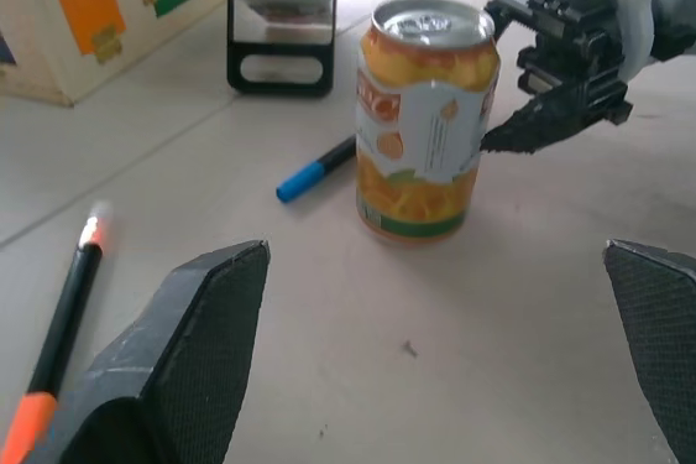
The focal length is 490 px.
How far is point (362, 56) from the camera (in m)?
0.216
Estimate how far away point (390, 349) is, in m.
0.210
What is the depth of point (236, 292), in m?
0.082
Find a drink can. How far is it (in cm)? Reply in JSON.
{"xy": [430, 62], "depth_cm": 20.0}
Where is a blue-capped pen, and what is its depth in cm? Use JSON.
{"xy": [309, 176], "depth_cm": 28.5}
